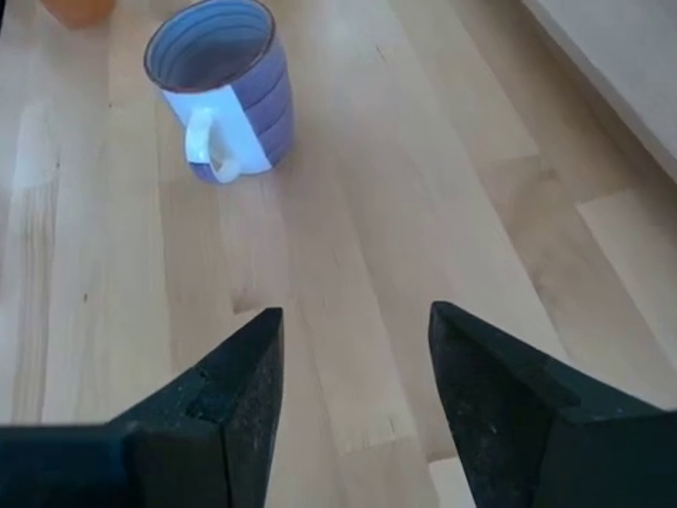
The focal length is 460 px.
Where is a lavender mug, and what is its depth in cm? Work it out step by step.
Pixel: (215, 55)
Edges: (169, 106), (286, 69)
Size in pixels = √((286 - 169)² + (106 - 69)²) = 123 px
Actual size ≈ 7.5 cm
Depth = focal length · actual size / size in pixels = 460 · 7.5 / 123 = 28.0 cm
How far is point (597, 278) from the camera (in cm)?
27.1
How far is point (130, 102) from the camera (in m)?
0.428
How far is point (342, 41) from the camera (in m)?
0.407
